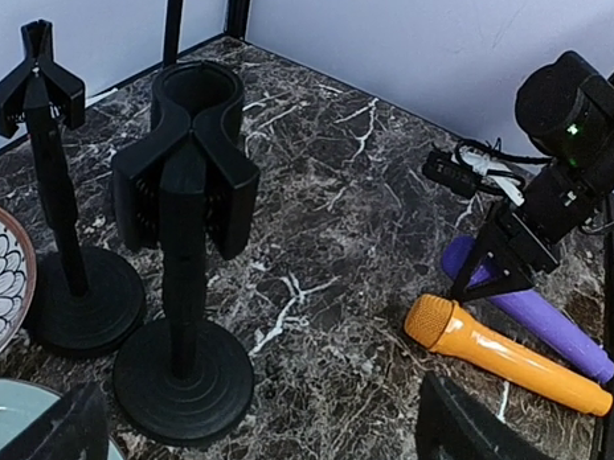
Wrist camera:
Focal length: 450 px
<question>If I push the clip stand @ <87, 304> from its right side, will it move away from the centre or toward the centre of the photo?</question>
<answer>away from the centre</answer>
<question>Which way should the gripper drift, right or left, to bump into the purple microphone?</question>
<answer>right</answer>
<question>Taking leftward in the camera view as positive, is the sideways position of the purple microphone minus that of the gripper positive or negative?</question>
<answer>negative</answer>
